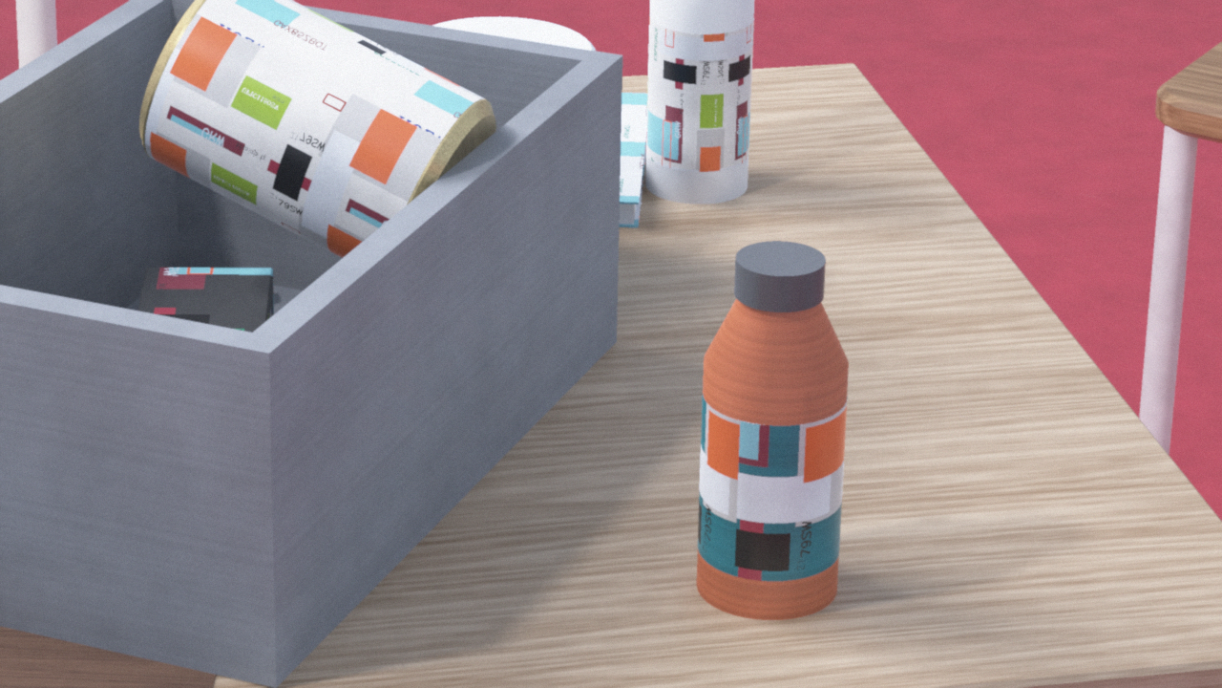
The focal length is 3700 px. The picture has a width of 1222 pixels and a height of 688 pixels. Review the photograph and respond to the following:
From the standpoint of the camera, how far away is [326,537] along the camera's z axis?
1.225m

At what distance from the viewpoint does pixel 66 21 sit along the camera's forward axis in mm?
4506

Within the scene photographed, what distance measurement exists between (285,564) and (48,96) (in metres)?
0.271

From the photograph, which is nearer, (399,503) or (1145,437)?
(399,503)

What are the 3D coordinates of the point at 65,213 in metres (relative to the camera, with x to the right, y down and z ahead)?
(-0.209, -0.050, 1.414)

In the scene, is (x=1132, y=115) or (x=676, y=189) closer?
(x=676, y=189)

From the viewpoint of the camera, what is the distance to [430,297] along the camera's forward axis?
127.4 cm

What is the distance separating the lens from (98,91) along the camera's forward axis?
4.667 feet

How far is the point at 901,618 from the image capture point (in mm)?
1260

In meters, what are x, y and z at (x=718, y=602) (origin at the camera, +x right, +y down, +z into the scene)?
(0.037, 0.088, 1.263)

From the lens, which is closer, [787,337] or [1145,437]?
[787,337]

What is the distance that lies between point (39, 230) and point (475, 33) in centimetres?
18.4

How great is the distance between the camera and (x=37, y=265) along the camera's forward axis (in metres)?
1.401

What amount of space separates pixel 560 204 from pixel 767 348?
178 millimetres

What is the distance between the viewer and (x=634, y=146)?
1.625m

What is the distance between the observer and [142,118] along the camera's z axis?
4.325 feet
